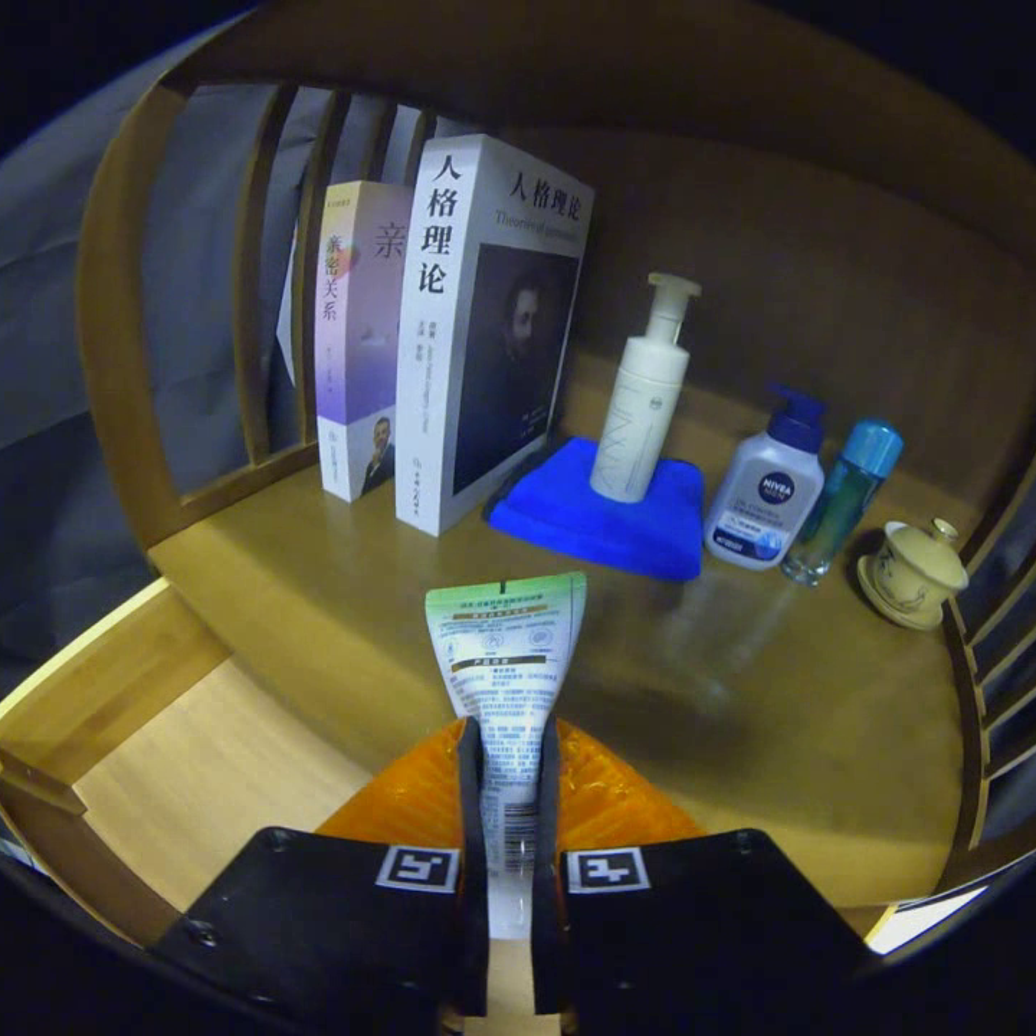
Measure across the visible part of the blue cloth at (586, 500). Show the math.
Actual size: about 12.6 cm
Endpoints: (514, 485), (701, 526)
Apparent size = sqrt((701 - 514)^2 + (526 - 485)^2) = 191 px
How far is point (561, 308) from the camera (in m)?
0.282
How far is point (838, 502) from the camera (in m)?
0.247
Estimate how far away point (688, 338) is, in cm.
32.0
